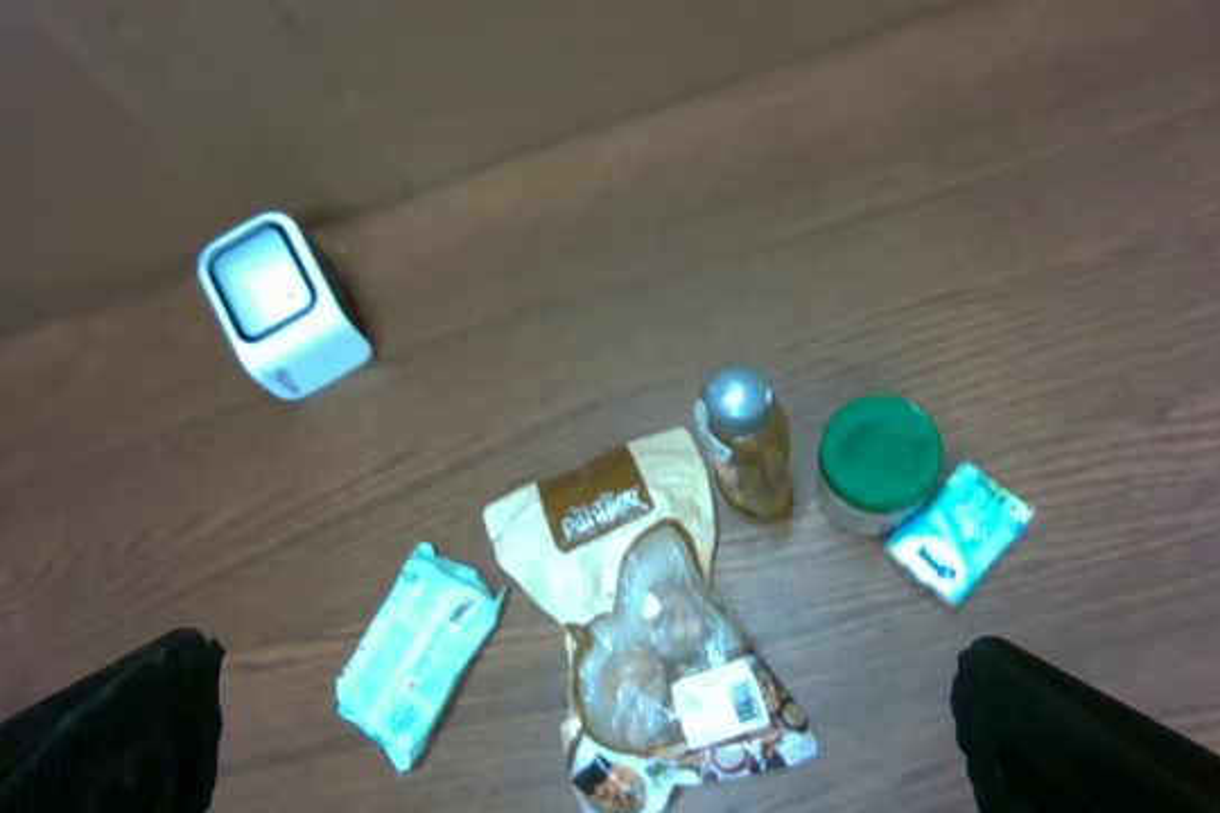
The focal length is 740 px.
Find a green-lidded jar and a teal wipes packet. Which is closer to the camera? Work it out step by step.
Green-lidded jar: pixel (879, 450), depth ≈ 40.5 cm
Teal wipes packet: pixel (434, 622), depth ≈ 49.3 cm
Comparison: 40.5 < 49.3
Closer: green-lidded jar
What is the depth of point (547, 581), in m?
0.474
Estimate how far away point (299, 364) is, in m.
0.575
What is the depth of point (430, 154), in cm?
63.8
